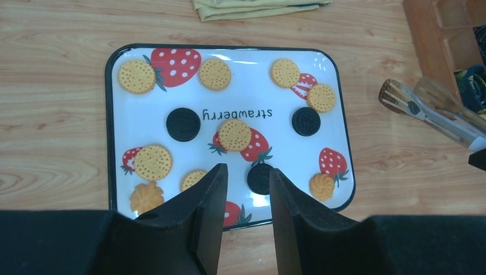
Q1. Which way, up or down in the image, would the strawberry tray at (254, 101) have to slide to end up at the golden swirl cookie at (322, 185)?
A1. down

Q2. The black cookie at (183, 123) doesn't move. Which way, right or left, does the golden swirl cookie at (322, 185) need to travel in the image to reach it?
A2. left

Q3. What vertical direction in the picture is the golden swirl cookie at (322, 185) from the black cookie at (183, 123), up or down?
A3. down

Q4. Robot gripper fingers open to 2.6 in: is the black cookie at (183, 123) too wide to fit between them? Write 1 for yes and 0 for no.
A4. 0

